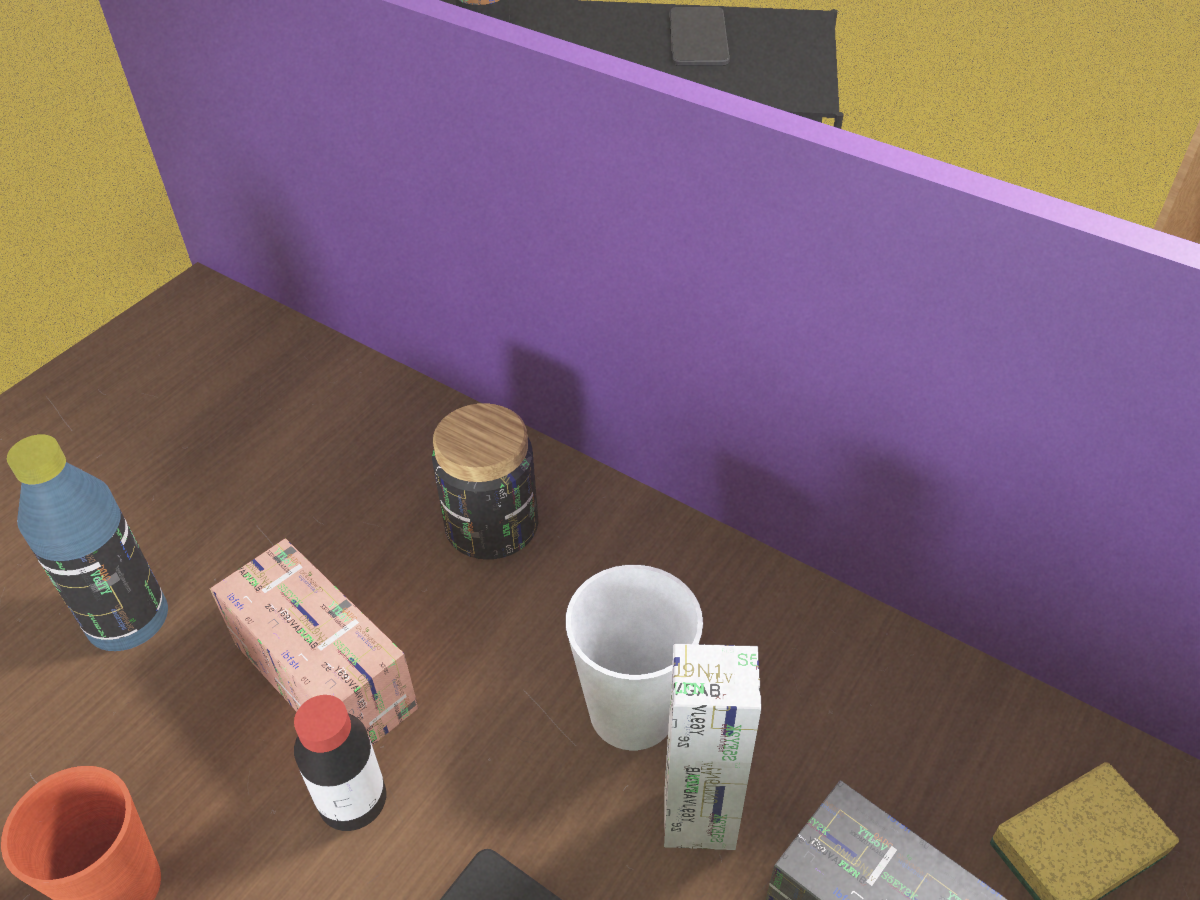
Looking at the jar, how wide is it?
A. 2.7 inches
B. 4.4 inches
A. 2.7 inches
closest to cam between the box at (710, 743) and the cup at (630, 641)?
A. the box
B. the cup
A. the box
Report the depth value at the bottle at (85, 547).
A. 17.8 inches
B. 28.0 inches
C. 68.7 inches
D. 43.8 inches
B. 28.0 inches
